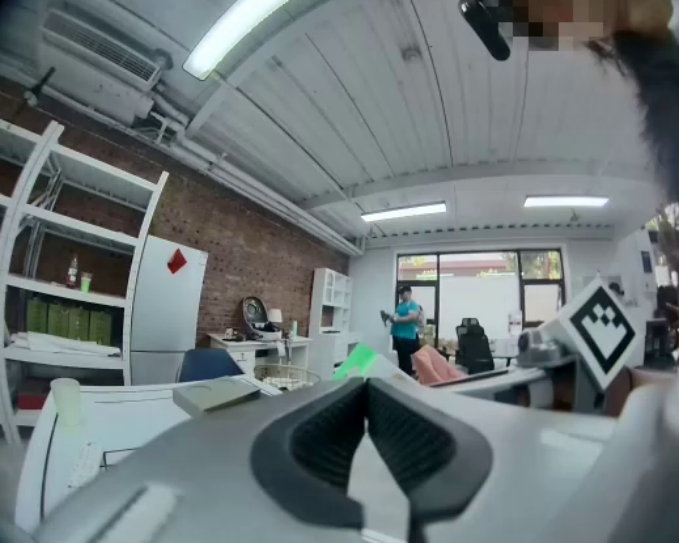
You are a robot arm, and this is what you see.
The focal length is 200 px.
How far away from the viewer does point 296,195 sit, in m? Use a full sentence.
Point 296,195 lies at roughly 3.1 m from the camera.
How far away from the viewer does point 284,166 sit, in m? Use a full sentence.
Point 284,166 lies at roughly 2.4 m from the camera.
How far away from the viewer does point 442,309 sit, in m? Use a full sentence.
Point 442,309 lies at roughly 3.6 m from the camera.
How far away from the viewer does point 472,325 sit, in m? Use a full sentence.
Point 472,325 lies at roughly 2.4 m from the camera.
